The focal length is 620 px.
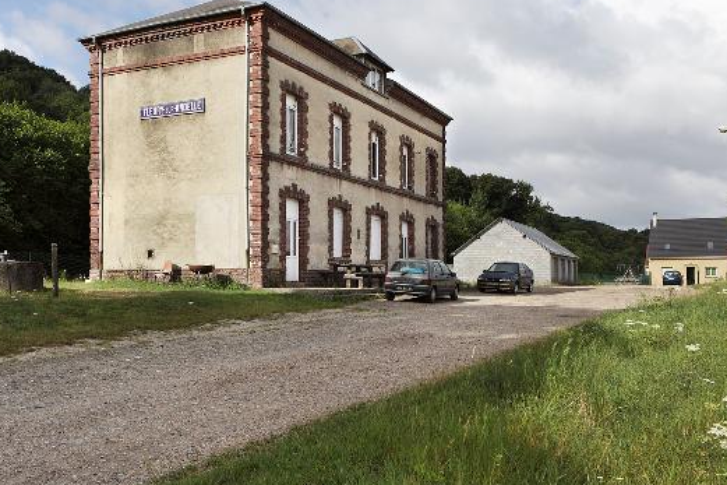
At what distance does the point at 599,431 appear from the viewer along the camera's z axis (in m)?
4.44

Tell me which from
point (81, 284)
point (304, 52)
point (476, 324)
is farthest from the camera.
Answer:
point (304, 52)

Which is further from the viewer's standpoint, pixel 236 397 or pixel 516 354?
pixel 516 354

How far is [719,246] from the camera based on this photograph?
6292 centimetres

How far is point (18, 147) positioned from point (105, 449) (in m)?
33.4

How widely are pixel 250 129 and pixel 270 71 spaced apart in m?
2.26

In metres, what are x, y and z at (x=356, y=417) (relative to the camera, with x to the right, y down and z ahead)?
(-0.06, 1.53, 5.42)

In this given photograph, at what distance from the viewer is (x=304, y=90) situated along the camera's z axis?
82.4ft

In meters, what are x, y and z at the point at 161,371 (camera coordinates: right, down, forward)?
(-2.73, 1.73, 8.20)

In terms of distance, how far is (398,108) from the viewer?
34.0 meters

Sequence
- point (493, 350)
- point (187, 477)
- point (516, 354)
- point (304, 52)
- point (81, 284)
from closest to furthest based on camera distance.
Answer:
point (187, 477) → point (516, 354) → point (493, 350) → point (81, 284) → point (304, 52)

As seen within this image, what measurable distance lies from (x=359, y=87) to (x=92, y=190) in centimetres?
1291

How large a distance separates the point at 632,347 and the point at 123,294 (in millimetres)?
12748

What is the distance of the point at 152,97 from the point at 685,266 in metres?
56.7

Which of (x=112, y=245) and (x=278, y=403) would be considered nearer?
(x=278, y=403)

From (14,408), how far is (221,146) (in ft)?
57.0

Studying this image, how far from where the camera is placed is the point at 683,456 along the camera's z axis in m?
4.02

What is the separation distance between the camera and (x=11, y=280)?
15.0 meters

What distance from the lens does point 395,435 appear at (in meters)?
4.44

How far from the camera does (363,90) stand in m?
30.1

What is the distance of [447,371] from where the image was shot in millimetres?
7947

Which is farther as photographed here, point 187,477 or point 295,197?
point 295,197

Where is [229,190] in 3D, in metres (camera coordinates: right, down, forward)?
(-4.86, -1.86, 22.39)
